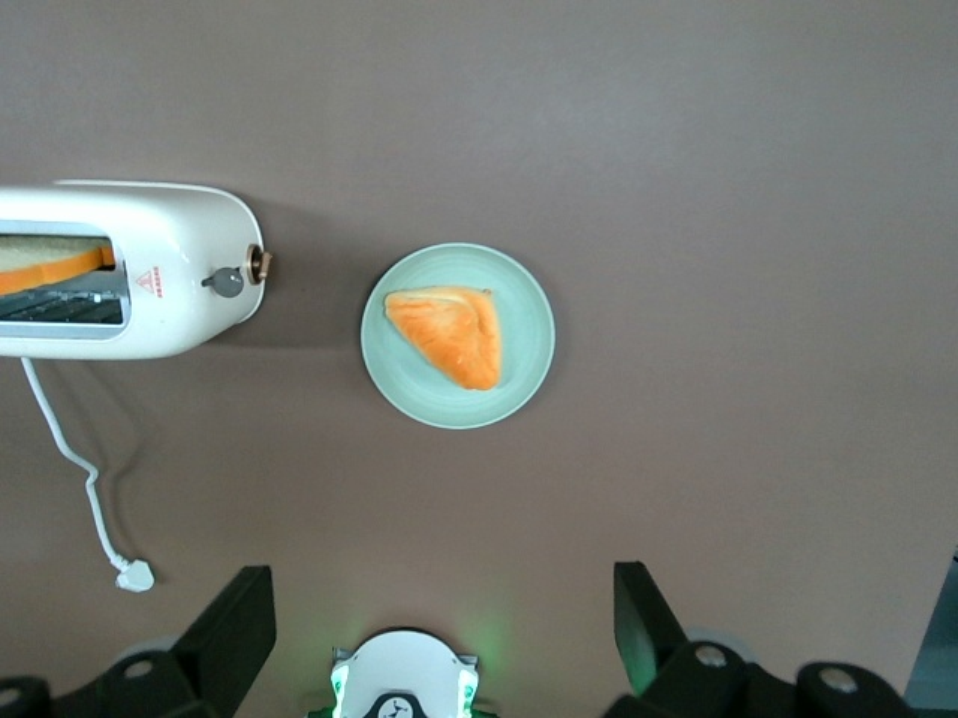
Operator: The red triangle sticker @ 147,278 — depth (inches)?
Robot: 16.9 inches
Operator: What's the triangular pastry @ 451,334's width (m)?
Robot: 0.094 meters
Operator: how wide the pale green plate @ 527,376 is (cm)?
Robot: 19.9 centimeters
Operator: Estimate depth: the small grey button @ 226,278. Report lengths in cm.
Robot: 45.1 centimeters
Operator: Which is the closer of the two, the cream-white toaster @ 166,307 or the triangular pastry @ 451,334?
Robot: The cream-white toaster
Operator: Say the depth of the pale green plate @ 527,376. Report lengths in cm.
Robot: 61.3 centimeters
